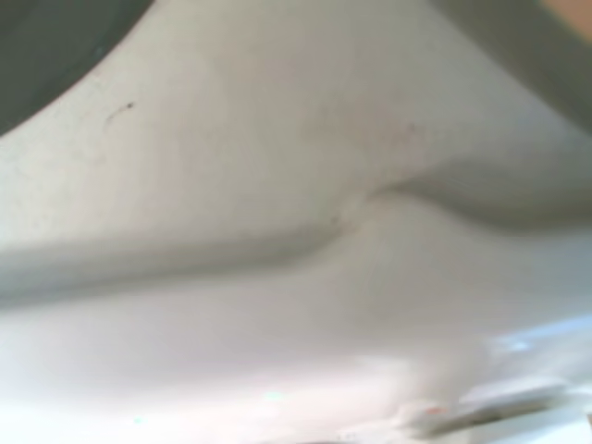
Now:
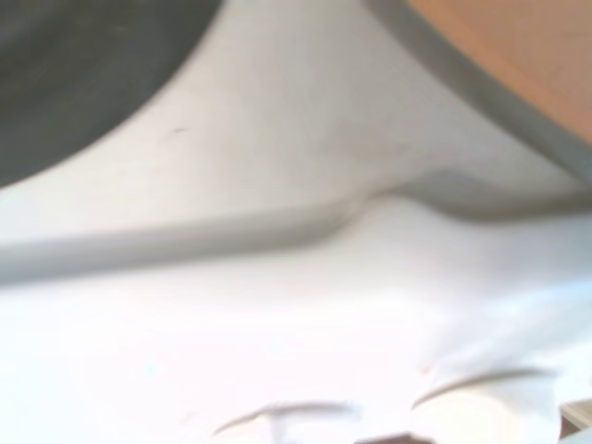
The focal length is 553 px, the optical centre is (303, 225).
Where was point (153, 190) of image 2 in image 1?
[89, 185]
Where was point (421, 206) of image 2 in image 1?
[434, 211]
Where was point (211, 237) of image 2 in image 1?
[166, 246]
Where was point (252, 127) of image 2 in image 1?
[220, 104]
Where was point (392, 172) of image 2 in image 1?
[398, 165]
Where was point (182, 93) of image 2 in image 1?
[127, 58]
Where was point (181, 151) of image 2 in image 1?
[127, 134]
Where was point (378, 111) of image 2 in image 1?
[383, 86]
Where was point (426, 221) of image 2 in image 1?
[441, 231]
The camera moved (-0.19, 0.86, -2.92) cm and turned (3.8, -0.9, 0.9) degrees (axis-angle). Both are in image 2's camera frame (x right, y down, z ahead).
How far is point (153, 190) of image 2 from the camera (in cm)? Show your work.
Match in image 1: (89, 185)
Lens distortion: small
Corrected for the turn = (89, 185) rotated by (-3.8, 0.9, -0.9) degrees = (99, 225)
Disparity in x = 99 − 153 = -54 px
Pixels from centre = 99 − 303 = -204 px
Depth = (focal length × move right − pixels from centre × move ahead) ÷ disparity = (553 × (-0.19) − (-204) × (-2.92)) ÷ (-54) = (-105.07 − 595.68) ÷ (-54) = -700.75 ÷ (-54) = 13.0 cm
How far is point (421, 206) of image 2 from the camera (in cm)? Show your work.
Match in image 1: (434, 211)
Lens distortion: small
Corrected for the turn = (434, 211) rotated by (-3.8, 0.9, -0.9) degrees = (443, 246)
Disparity in y = 246 − 206 = 40 px
Pixels from centre = 246 − 225 = 21 px
Depth = (focal length × move down − pixels from centre × move ahead) ÷ disparity = (553 × 0.86 − 21 × (-2.92)) ÷ 40 = (475.58 − (-61.32)) ÷ 40 = 536.9 ÷ 40 = 13.4 cm
